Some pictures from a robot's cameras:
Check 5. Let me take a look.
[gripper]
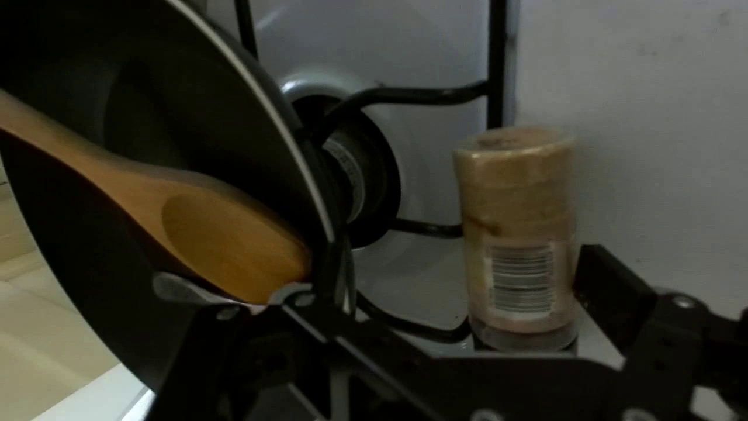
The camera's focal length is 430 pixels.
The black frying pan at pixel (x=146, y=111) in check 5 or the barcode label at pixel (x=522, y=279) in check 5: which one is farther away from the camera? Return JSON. {"value": "black frying pan"}
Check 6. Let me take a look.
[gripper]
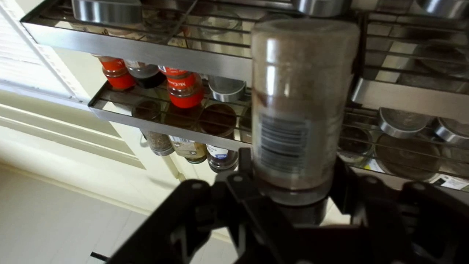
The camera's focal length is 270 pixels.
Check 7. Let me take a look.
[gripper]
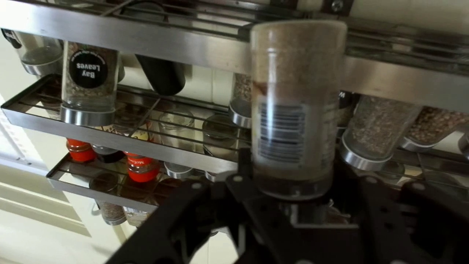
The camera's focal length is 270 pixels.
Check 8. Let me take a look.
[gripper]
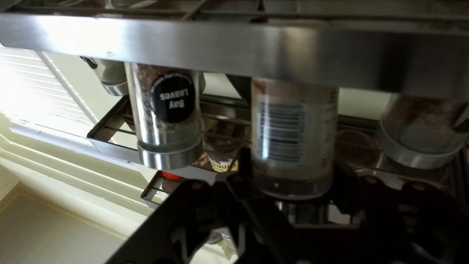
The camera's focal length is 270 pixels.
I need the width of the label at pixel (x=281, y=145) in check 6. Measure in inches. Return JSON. {"value_in": 0.9}
